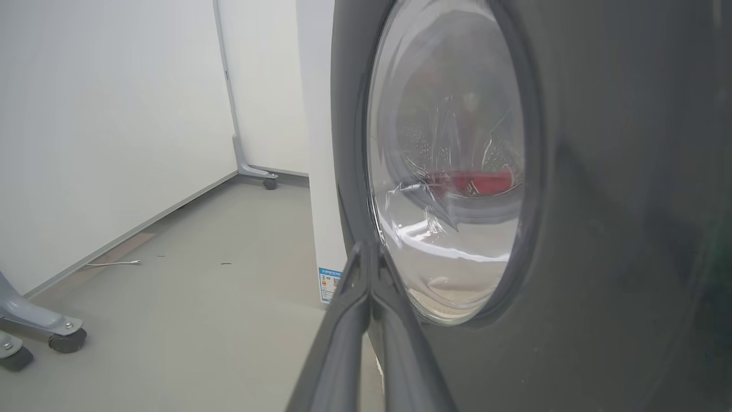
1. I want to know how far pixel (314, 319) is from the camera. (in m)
0.615
